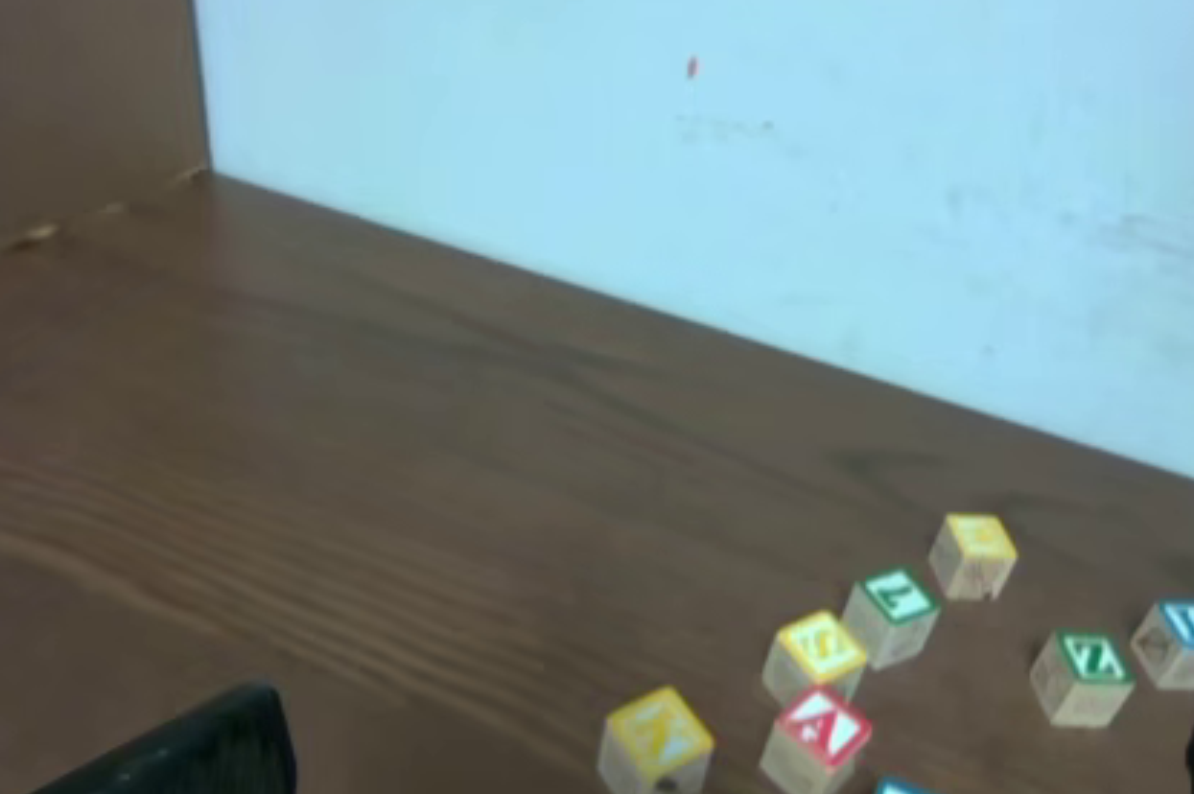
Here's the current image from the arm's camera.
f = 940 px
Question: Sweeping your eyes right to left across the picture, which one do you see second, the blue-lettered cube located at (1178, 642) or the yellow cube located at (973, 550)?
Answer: the yellow cube

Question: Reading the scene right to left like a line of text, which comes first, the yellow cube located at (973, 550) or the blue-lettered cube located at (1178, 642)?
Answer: the blue-lettered cube

